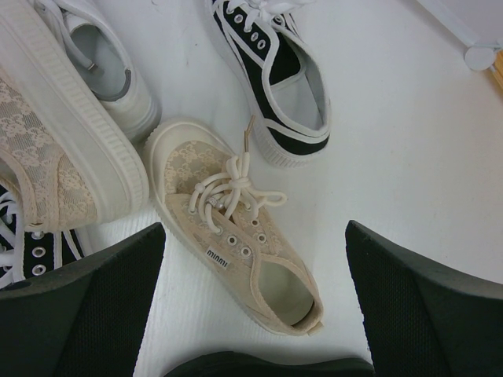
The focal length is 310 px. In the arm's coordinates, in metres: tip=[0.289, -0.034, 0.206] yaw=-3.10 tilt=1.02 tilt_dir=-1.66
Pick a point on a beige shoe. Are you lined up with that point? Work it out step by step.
Beige shoe: at (208, 202)
Where the gripper would land if lowered straight down: (224, 229)
Offset right in the picture: about -0.014 m
Offset up in the picture: about 0.025 m
Picture right, in the arm's axes = (cos(yaw), sin(yaw)) = (cos(-3.10), sin(-3.10)) = (-0.999, -0.042)
Picture up, in the arm's axes = (-sin(yaw), cos(yaw)) = (0.042, -0.999)
Move = offset right * picture right + offset up * picture up = -0.014 * (-0.999, -0.042) + 0.025 * (0.042, -0.999) = (0.015, -0.024) m
New position = tip + move = (0.289, -0.034) + (0.015, -0.024) = (0.304, -0.058) m
Length of the move = sqrt(0.015^2 + (-0.024)^2) = 0.028 m
Lined up (within 0.02 m)? 0.028 >= 0.02, so no
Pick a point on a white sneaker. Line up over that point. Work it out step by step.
White sneaker: at (93, 47)
Where the gripper would land if lowered straight down: (224, 229)
Offset right in the picture: about -0.126 m
Offset up in the picture: about 0.173 m
Picture right, in the arm's axes = (cos(yaw), sin(yaw)) = (cos(-3.10), sin(-3.10)) = (-0.999, -0.042)
Picture up, in the arm's axes = (-sin(yaw), cos(yaw)) = (0.042, -0.999)
Move = offset right * picture right + offset up * picture up = -0.126 * (-0.999, -0.042) + 0.173 * (0.042, -0.999) = (0.133, -0.168) m
New position = tip + move = (0.289, -0.034) + (0.133, -0.168) = (0.422, -0.202) m
Length of the move = sqrt(0.133^2 + (-0.168)^2) = 0.214 m
Lined up before the move (within 0.02 m)? 0.214 >= 0.02, so no
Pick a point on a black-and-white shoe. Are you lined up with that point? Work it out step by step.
Black-and-white shoe: at (255, 37)
Where the gripper would land if lowered straight down: (224, 229)
Offset right in the picture: about 0.025 m
Offset up in the picture: about 0.175 m
Picture right, in the arm's axes = (cos(yaw), sin(yaw)) = (cos(-3.10), sin(-3.10)) = (-0.999, -0.042)
Picture up, in the arm's axes = (-sin(yaw), cos(yaw)) = (0.042, -0.999)
Move = offset right * picture right + offset up * picture up = 0.025 * (-0.999, -0.042) + 0.175 * (0.042, -0.999) = (-0.018, -0.176) m
New position = tip + move = (0.289, -0.034) + (-0.018, -0.176) = (0.271, -0.210) m
Length of the move = sqrt((-0.018)^2 + (-0.176)^2) = 0.177 m
Lined up (within 0.02 m)? 0.177 >= 0.02, so no
